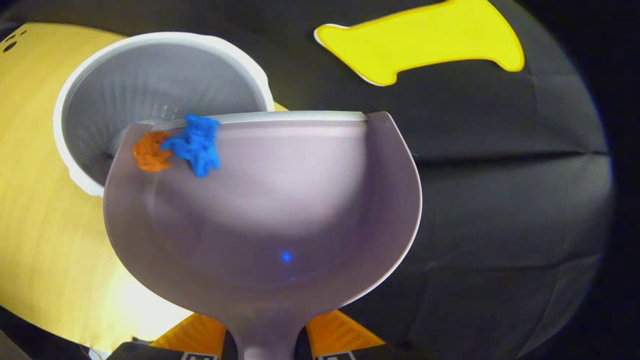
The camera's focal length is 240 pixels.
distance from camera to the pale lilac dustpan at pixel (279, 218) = 16 cm
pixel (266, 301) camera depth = 11 cm
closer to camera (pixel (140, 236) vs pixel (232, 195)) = Pixel (140, 236)
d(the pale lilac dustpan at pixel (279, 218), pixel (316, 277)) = 5 cm
